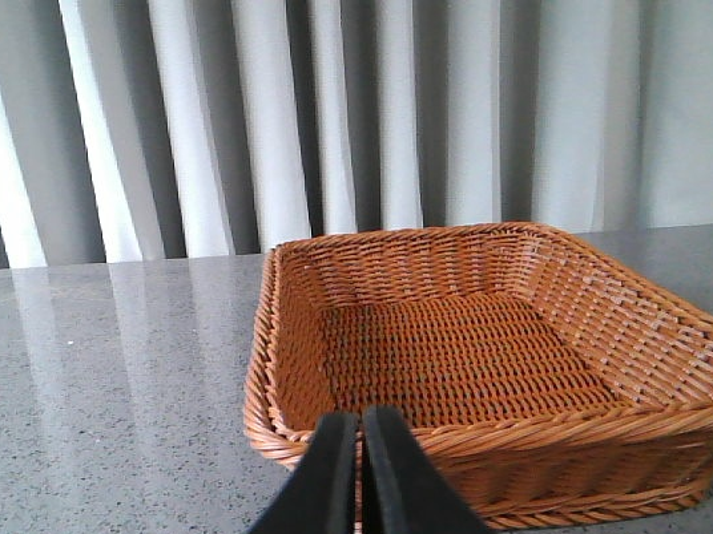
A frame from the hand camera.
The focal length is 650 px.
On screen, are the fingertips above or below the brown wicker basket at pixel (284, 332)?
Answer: In the picture, the fingertips are below the brown wicker basket at pixel (284, 332).
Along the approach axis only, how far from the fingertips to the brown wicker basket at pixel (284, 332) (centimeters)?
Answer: Looks like 24.4 cm.
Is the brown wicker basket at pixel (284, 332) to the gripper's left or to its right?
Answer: Left, judging by the image.
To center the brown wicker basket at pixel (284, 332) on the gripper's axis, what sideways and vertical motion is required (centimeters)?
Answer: It's 4.5 cm left and 8.0 cm down in the gripper's frame.
